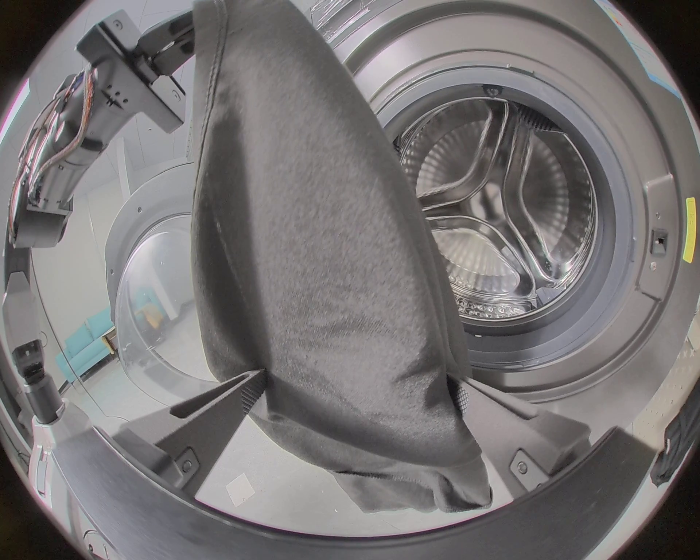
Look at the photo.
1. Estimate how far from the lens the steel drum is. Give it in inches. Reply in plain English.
The estimated depth of the steel drum from the camera is 13.1 inches.
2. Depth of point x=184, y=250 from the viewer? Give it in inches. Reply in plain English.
The camera is separated from point x=184, y=250 by 8.8 inches.
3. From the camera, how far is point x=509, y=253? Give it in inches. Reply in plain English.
Along the camera's viewing axis, point x=509, y=253 is 14.0 inches out.
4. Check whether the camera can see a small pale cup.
No.
